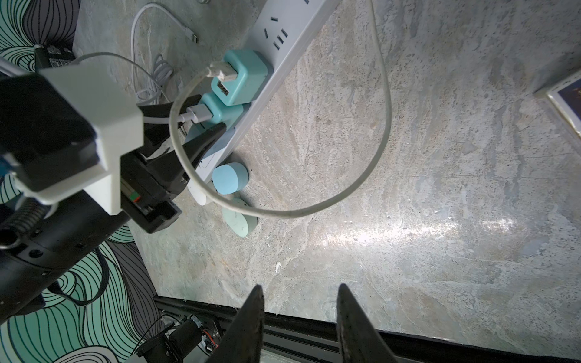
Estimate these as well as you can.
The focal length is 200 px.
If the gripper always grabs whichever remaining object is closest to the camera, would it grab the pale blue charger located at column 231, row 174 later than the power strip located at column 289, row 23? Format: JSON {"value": "yes"}
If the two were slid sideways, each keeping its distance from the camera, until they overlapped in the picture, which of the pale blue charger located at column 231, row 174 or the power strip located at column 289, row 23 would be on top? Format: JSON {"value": "the power strip"}
